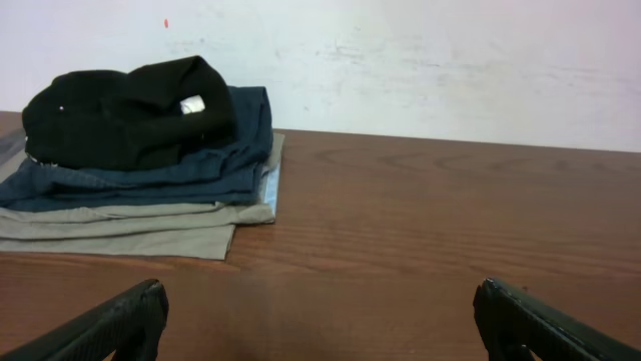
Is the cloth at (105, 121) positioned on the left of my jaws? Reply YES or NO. YES
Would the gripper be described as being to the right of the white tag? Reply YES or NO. YES
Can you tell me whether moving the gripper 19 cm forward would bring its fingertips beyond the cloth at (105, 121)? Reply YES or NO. NO
